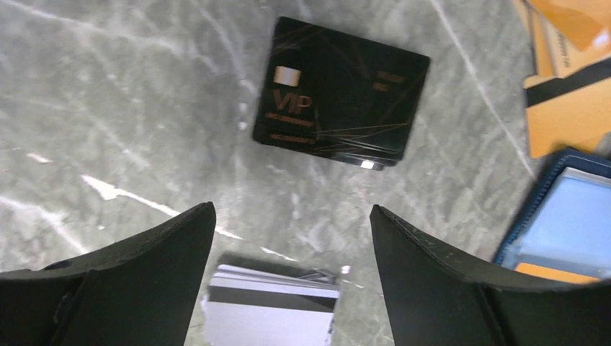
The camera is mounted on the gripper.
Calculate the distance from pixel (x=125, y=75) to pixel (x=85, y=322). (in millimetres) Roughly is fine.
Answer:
143 millimeters or so.
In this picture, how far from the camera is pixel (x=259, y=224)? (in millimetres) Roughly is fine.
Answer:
It's roughly 202 millimeters from the lens.
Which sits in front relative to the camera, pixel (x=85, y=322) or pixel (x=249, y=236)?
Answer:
The nearer one is pixel (x=85, y=322).
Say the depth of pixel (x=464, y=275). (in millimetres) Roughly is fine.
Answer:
69 millimeters, roughly.
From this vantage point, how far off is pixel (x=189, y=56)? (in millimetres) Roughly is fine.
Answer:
Estimated at 166 millimeters.
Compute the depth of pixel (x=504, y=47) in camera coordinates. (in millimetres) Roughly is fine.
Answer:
Roughly 180 millimeters from the viewpoint.
